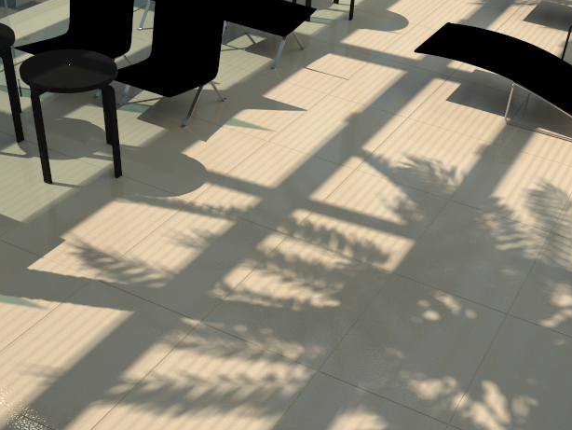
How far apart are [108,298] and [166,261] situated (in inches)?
20.4

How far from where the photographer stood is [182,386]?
14.9 feet

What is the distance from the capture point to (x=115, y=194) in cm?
619

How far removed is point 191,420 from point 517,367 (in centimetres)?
198

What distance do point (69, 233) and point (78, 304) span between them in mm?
790

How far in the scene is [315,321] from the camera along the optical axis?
5.07m

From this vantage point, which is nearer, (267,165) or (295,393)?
(295,393)

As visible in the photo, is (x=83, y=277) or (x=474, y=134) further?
(x=474, y=134)

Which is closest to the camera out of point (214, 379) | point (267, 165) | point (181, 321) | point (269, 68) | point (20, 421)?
point (20, 421)

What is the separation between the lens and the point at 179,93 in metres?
6.92

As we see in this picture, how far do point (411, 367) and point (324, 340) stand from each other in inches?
21.8

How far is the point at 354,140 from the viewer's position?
7131mm

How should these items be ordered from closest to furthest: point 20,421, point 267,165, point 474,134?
point 20,421
point 267,165
point 474,134

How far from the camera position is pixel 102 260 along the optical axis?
5489 mm

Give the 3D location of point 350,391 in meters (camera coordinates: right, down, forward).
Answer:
(0.37, 1.01, 4.57)

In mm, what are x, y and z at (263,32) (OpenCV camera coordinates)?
(-237, -1943, 9072)

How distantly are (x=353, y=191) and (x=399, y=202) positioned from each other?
37cm

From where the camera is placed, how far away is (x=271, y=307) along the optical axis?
17.0 ft

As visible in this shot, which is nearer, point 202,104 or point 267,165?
point 267,165

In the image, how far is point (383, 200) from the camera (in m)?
6.34

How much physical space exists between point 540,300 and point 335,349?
152 centimetres

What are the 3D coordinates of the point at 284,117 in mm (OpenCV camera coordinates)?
(-8, -860, 7419)

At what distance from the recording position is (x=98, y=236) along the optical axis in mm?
5724
